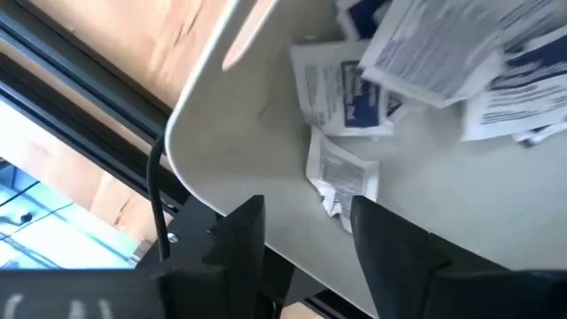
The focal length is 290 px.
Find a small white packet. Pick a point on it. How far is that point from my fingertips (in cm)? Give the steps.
Where the fingertips would meet: pixel (312, 212), depth ≈ 11.0 cm
Small white packet: pixel (343, 102), depth ≈ 15.3 cm
Ahead = object depth - fingertip depth = 15.3 - 11.0 = 4.3 cm
Right of the fingertips ≈ 2.1 cm
Down from the fingertips ≈ -5.1 cm
Distance = √(ahead² + right² + down²) = √(4.3² + 2.1² + (-5.1)²) = 7.0 cm
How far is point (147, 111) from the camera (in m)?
0.18
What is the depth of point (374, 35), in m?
0.13
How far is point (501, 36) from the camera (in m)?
0.11
